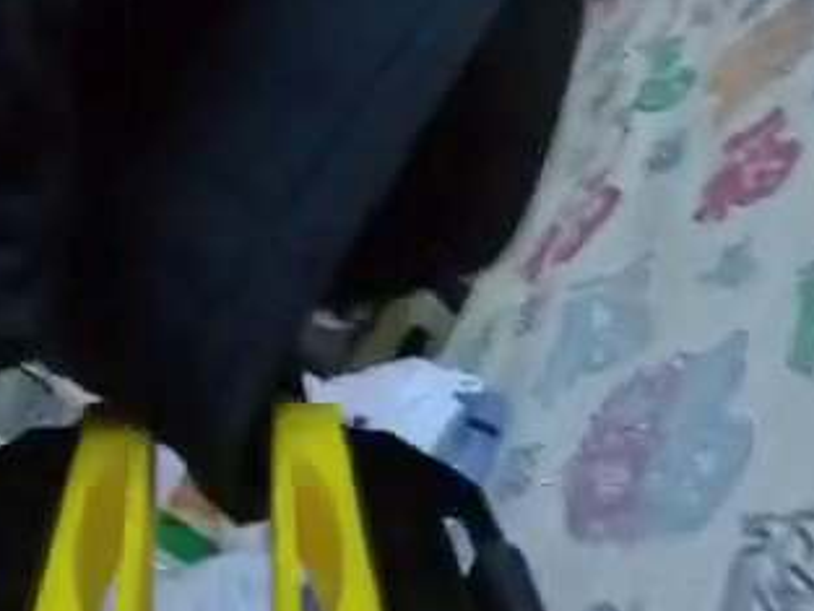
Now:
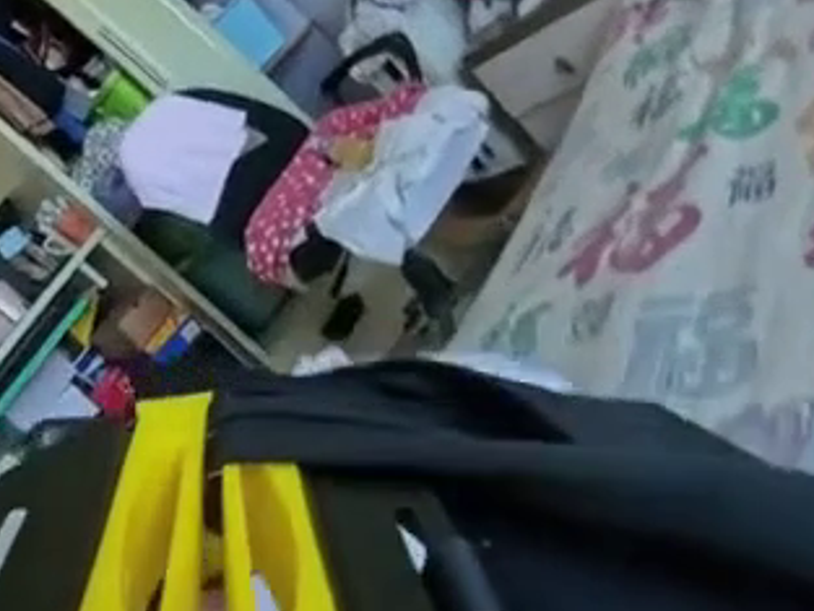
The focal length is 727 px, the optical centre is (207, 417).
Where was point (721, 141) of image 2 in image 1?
[643, 118]
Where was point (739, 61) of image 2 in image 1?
[669, 34]
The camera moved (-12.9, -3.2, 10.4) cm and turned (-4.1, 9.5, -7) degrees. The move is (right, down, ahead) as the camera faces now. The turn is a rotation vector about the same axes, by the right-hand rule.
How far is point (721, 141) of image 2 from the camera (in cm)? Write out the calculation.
Same point in image 1: (643, 118)
Lens distortion: too large to triangulate
Depth by eye ≈ 59.7 cm
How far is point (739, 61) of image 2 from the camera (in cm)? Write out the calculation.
Same point in image 1: (669, 34)
Lens distortion: too large to triangulate
Depth by eye ≈ 64.9 cm
